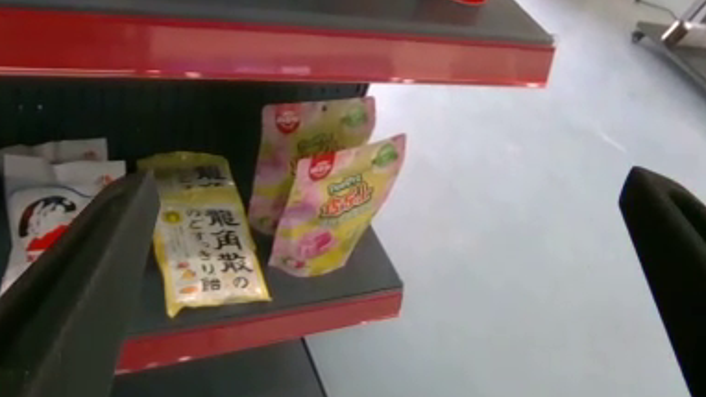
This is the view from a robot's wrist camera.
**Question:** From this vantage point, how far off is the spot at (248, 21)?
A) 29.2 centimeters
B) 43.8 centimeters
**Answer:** B)

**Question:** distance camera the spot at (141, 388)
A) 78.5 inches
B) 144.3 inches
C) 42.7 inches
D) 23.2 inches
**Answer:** C)

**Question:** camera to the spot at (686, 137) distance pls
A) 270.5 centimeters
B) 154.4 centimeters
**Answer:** A)

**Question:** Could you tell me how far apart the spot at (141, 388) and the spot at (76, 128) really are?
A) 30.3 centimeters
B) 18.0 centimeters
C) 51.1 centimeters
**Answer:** C)

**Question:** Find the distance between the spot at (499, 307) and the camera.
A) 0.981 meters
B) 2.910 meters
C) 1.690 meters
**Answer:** C)

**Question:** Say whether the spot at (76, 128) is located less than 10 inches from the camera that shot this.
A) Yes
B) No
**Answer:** B)

